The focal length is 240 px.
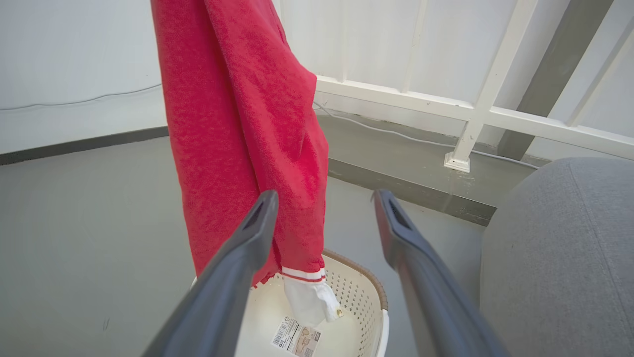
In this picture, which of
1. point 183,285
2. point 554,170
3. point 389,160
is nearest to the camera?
point 554,170

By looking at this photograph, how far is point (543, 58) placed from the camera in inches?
26.94

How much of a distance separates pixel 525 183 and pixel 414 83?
598mm

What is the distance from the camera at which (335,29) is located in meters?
0.910

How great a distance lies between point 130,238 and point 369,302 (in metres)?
0.613

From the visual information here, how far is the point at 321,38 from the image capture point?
954mm

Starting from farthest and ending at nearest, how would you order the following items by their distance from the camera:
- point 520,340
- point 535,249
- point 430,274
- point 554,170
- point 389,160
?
point 389,160, point 554,170, point 535,249, point 520,340, point 430,274

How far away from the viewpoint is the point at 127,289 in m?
0.518

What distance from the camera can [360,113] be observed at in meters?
1.052

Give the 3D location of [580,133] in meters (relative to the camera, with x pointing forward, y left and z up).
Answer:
(0.543, -0.624, 0.104)

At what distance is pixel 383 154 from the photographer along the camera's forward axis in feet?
2.563

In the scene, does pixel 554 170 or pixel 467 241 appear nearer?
pixel 554 170

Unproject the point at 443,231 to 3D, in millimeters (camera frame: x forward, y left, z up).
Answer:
(639, -336, -145)

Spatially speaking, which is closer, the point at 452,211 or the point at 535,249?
the point at 535,249

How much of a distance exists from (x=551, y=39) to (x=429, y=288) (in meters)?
0.972

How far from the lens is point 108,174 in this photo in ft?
2.656

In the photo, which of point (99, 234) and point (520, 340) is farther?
point (99, 234)

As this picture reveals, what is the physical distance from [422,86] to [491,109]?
0.323 meters

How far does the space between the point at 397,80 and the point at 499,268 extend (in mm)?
743

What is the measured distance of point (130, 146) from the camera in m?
0.929

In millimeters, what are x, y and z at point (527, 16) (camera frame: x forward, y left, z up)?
(476, -438, 332)

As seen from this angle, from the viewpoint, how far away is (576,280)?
9.12 inches

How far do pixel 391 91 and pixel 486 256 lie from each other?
0.487m
